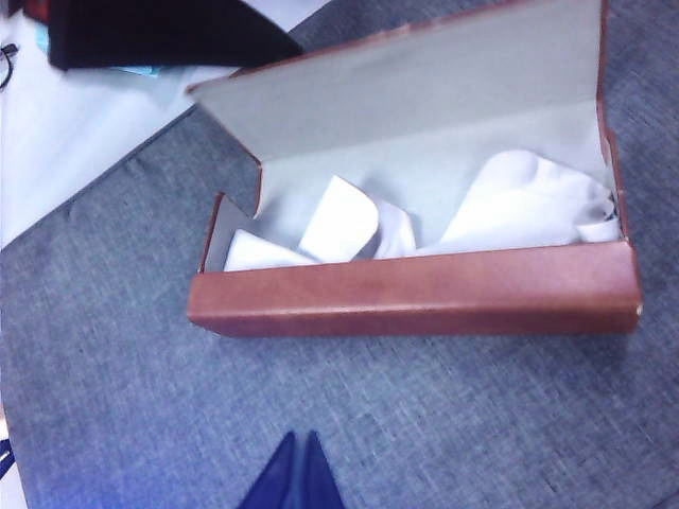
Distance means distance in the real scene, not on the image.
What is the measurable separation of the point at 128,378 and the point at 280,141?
138 millimetres

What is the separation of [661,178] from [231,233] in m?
0.174

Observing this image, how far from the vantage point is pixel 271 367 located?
210 millimetres

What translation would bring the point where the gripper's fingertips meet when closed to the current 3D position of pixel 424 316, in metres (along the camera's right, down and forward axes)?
(0.036, -0.016, 0.067)

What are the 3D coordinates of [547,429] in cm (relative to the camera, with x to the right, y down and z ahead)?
(7.0, 6.1, 16.7)

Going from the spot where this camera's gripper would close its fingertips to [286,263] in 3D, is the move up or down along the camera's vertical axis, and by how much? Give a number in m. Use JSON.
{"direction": "up", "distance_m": 0.033}

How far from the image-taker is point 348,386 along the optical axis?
0.639ft

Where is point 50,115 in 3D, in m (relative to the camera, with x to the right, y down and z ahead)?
(-0.218, -0.102, 0.357)

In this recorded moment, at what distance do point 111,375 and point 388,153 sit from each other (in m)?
0.176

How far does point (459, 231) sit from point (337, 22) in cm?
14.5

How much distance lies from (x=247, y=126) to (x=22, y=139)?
0.775 ft

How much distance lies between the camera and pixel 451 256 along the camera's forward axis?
160 millimetres

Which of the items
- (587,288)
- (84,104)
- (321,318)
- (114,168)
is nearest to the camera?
(587,288)

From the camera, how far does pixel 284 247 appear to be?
231 mm

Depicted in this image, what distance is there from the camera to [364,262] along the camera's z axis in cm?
17.3

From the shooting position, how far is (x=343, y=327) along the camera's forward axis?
186 mm

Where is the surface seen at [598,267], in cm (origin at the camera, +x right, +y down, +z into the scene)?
(7.3, 0.4, 14.1)

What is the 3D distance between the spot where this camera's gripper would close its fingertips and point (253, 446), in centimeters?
12.0

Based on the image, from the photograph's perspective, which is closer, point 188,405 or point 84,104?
point 188,405

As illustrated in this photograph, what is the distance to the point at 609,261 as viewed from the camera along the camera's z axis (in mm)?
140

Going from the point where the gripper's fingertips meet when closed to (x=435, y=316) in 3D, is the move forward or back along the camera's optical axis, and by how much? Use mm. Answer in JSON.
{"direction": "forward", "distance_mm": 66}

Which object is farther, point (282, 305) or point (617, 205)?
point (282, 305)

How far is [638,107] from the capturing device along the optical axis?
189 millimetres

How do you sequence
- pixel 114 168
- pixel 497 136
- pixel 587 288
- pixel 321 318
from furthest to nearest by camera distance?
pixel 114 168 > pixel 497 136 > pixel 321 318 > pixel 587 288

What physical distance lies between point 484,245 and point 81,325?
0.212 meters

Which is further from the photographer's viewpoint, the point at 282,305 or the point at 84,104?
the point at 84,104

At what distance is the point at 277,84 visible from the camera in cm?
19.6
